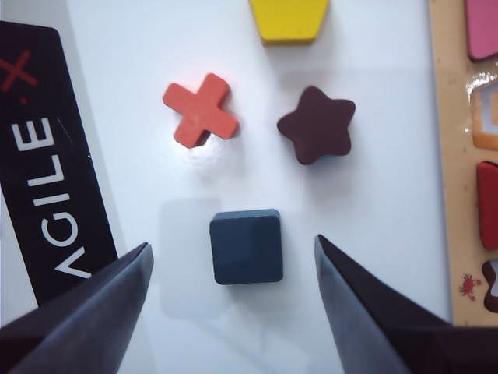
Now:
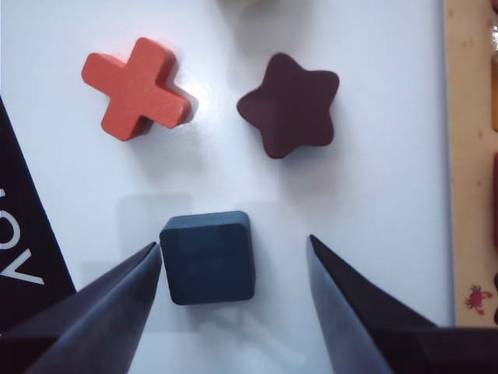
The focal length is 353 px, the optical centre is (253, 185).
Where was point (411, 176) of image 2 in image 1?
[411, 184]
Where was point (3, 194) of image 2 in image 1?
[67, 198]
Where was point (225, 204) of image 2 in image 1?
[261, 203]
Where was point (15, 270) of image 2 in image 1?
[69, 266]
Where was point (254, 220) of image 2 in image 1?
[283, 216]
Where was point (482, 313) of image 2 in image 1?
[474, 299]
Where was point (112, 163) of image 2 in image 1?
[174, 168]
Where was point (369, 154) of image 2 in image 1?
[378, 165]
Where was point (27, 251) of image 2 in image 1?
[81, 248]
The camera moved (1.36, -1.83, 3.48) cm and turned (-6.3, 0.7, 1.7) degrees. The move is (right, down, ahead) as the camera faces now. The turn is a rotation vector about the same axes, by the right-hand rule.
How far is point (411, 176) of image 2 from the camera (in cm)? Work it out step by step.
Match in image 1: (411, 184)
Lens distortion: small
With the camera's turn undone = (411, 184) rotated by (6.3, -0.7, -1.7) degrees = (406, 140)
Shift in y = 140 - 176 = -36 px
Pixels from centre = 140 - 185 = -45 px
Depth = (focal length · move down - pixels from centre · move ahead) / shift = (353 · (-1.83) - (-45) · 3.48) / (-36) = (-645.99 - (-156.6)) / (-36) = -489.39 / (-36) = 13.6 cm
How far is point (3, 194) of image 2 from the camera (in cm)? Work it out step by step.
Match in image 1: (67, 198)
Lens distortion: small
With the camera's turn undone = (67, 198) rotated by (6.3, -0.7, -1.7) degrees = (61, 165)
Shift in x = 61 - 3 = 58 px
Pixels from centre = 61 - 253 = -192 px
Depth = (focal length · move right - pixels from centre · move ahead) / shift = (353 · 1.36 - (-192) · 3.48) / 58 = (480.08 - (-668.16)) / 58 = 1148.24 / 58 = 19.8 cm
